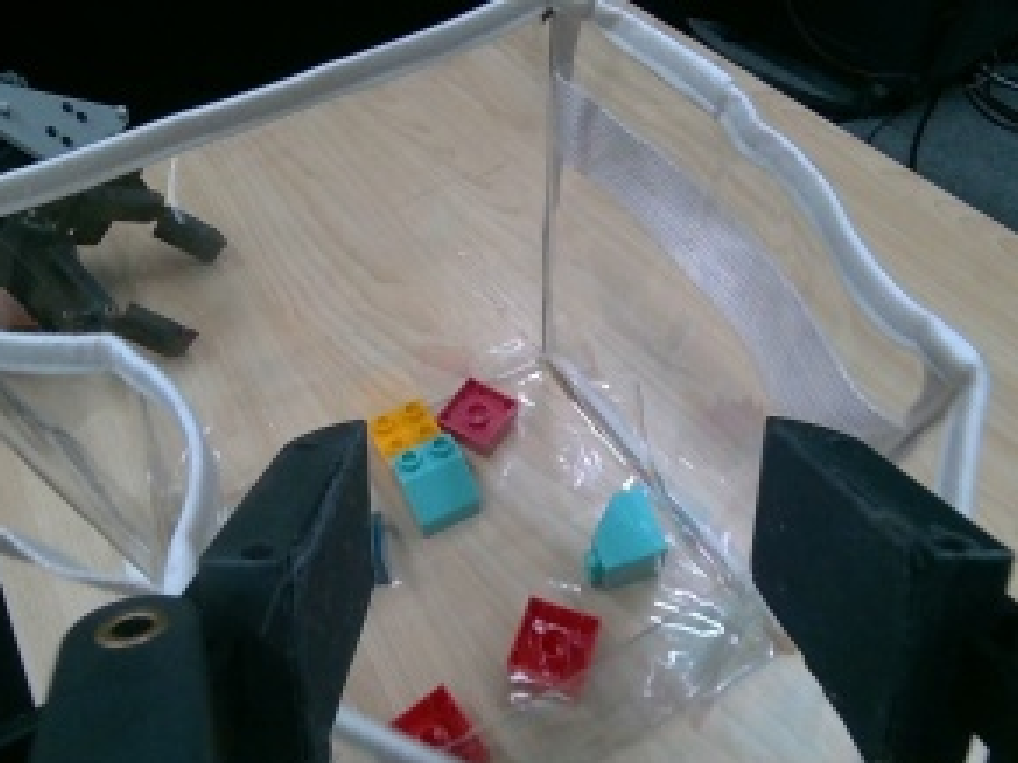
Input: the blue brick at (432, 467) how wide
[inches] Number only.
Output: 1.2
